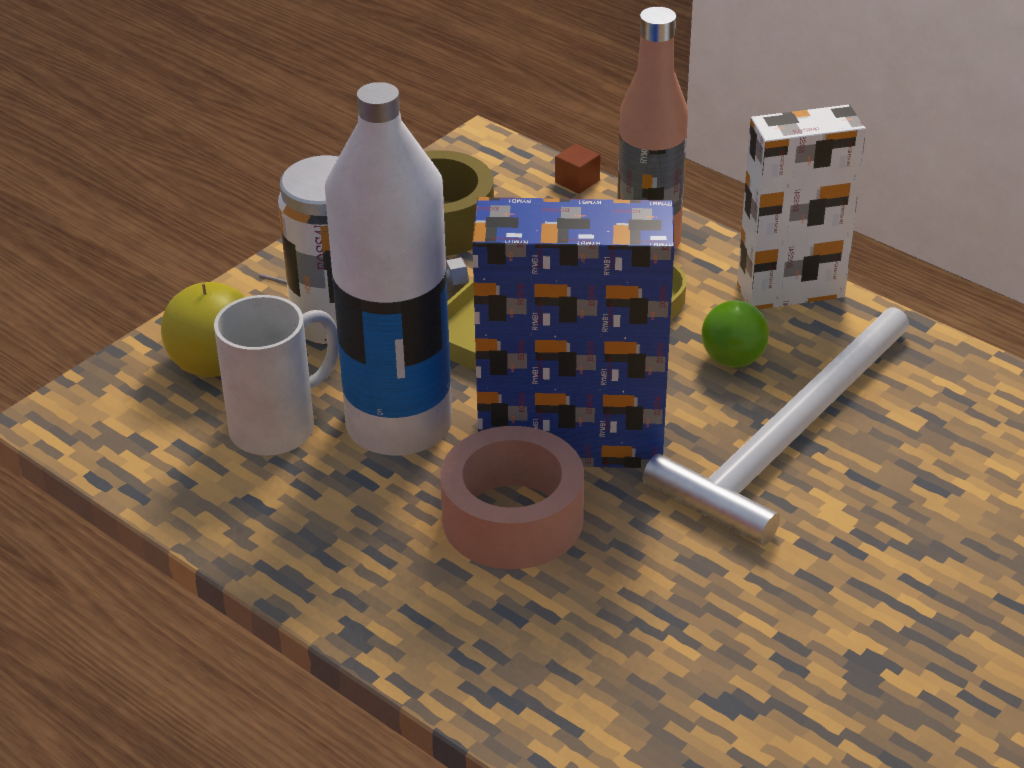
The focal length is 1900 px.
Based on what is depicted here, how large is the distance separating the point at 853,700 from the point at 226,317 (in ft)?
1.87

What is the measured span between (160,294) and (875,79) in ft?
4.13

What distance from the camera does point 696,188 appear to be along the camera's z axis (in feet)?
11.40

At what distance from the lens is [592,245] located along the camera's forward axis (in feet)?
4.53

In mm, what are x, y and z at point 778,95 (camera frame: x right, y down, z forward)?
(466, -504, 3320)

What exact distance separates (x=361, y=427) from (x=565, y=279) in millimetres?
233

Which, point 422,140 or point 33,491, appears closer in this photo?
point 33,491

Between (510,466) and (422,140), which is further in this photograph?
(422,140)

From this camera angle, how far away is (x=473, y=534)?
142.1cm

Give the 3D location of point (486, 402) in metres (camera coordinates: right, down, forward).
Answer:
(-0.020, 0.014, 1.481)

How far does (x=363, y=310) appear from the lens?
4.734ft

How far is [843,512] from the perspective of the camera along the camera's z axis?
58.12 inches

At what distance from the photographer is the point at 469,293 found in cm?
167.9

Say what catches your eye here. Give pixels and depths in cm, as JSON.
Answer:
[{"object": "ball", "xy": [735, 333], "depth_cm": 157.5}, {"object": "block", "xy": [577, 168], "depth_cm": 179.9}]

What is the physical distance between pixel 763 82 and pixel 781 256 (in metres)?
1.75

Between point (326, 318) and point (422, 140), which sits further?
point (422, 140)

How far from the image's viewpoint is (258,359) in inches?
57.90

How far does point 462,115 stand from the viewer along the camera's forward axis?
144.81 inches
